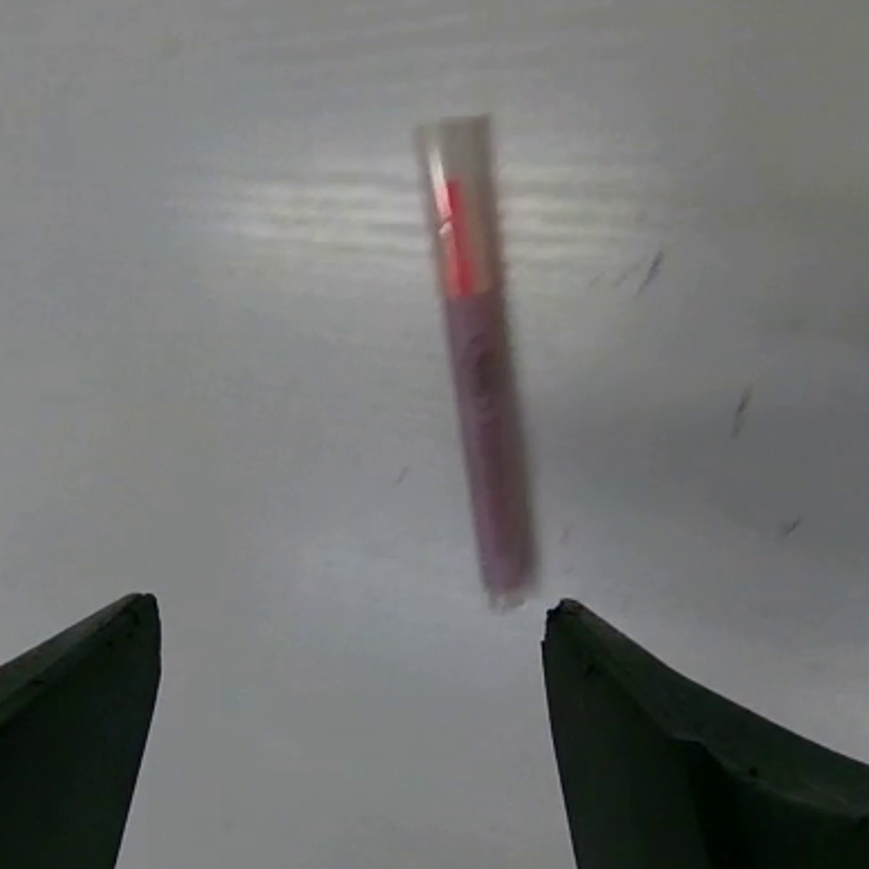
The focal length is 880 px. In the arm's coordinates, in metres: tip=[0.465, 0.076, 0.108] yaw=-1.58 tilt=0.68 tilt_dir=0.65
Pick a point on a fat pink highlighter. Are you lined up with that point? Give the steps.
Fat pink highlighter: pixel (455, 146)
Going straight down, the gripper lands at: (510, 478)
Error right in the picture ~ -0.017 m
Error up in the picture ~ 0.077 m
Picture right, in the arm's axes = (cos(yaw), sin(yaw)) = (cos(-1.58), sin(-1.58)) = (-0.009, -1.000)
Picture up, in the arm's axes = (-sin(yaw), cos(yaw)) = (1.000, -0.009)
Move = error right * picture right + error up * picture up = -0.017 * (-0.009, -1.000) + 0.077 * (1.000, -0.009) = (0.077, 0.016) m
New position = tip + move = (0.465, 0.076) + (0.077, 0.016) = (0.542, 0.092) m
Length of the move = sqrt(0.077**2 + 0.016**2) = 0.079 m
Lined up (within 0.02 m)? 0.079 >= 0.02, so no
